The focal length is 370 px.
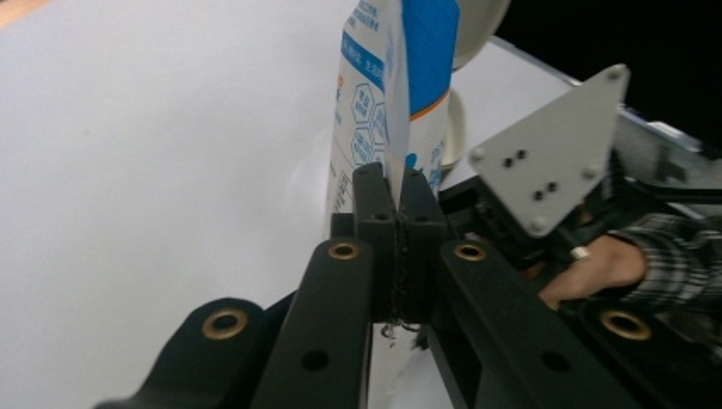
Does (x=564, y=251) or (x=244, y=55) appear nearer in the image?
(x=564, y=251)

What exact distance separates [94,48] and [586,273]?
43.2 centimetres

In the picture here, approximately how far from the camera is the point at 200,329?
0.059 m

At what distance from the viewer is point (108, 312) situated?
240 millimetres

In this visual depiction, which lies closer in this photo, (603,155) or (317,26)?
(603,155)

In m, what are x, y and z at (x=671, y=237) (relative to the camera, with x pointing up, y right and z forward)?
(-0.024, 0.228, 0.270)

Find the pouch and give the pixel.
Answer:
(366, 103)

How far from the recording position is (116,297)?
0.244 m

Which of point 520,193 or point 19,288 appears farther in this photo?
point 19,288

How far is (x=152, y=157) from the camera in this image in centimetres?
29.4

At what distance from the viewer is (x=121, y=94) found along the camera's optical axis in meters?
0.314

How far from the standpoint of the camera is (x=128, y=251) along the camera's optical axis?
25.9 centimetres

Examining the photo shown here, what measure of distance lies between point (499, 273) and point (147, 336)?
246 mm

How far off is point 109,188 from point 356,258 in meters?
0.276

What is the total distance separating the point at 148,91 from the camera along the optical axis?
0.321 meters

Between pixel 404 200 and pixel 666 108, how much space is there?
5.836ft

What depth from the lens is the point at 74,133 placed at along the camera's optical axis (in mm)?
289

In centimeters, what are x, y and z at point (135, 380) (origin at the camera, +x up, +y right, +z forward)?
(-10.9, -14.0, 22.7)
